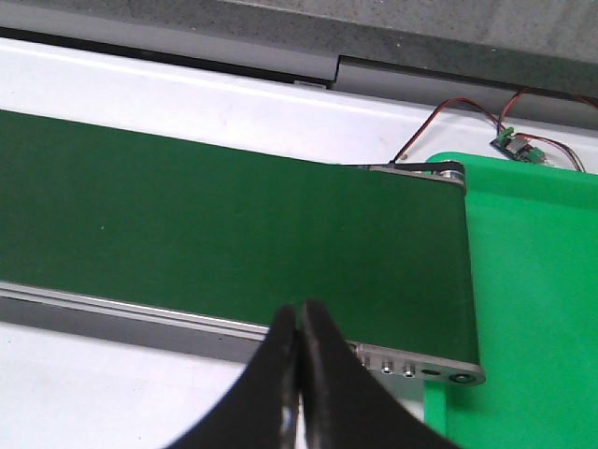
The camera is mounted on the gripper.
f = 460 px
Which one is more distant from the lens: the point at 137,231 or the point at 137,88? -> the point at 137,88
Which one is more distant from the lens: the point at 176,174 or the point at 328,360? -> the point at 176,174
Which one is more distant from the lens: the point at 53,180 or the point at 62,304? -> the point at 53,180
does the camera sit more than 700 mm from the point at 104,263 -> no
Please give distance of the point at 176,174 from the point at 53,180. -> 87 mm
